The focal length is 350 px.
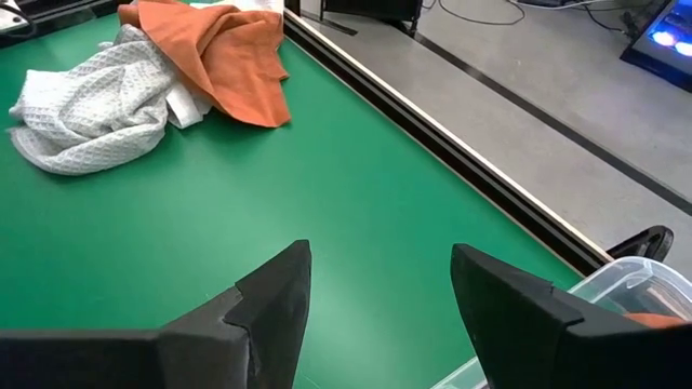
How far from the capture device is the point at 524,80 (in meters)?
2.191

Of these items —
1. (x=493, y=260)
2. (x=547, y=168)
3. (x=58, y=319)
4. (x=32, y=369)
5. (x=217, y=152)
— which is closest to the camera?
(x=32, y=369)

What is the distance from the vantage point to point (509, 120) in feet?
6.452

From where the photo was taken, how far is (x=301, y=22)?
54.7cm

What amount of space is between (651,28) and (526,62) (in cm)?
89.8

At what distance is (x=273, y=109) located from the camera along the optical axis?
1.465 feet

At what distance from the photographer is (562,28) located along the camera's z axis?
102.42 inches

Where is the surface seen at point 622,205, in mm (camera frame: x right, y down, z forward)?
(1353, 38, 1722)

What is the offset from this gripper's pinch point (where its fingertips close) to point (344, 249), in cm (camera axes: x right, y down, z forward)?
(-1.5, 3.5, 26.0)

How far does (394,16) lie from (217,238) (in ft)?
7.639

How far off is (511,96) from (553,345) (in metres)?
2.320

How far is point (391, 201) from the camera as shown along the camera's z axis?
407mm

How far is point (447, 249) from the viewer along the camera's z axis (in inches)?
15.02

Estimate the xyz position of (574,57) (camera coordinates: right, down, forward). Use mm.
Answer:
(1564, -971, 2409)

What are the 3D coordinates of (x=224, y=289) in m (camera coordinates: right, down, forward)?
(-0.118, 0.087, 0.334)

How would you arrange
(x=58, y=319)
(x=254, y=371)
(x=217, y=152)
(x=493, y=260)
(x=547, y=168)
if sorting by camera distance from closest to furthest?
(x=254, y=371) → (x=493, y=260) → (x=58, y=319) → (x=217, y=152) → (x=547, y=168)

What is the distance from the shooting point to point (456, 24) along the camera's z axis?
245.2 centimetres

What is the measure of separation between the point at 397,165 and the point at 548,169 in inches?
65.99

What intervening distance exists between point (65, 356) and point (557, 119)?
2.390 m

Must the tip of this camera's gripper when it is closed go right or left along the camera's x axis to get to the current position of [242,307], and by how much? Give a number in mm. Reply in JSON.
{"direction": "left", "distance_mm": 30}

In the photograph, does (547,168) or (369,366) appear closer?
(369,366)

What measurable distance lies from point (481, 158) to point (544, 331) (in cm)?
41.3

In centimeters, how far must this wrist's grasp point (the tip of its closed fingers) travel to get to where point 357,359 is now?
24.1

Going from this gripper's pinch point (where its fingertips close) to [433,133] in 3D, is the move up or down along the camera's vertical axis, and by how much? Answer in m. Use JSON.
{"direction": "up", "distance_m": 0.101}

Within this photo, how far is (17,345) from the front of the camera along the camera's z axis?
34 mm

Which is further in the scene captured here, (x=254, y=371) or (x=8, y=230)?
(x=8, y=230)
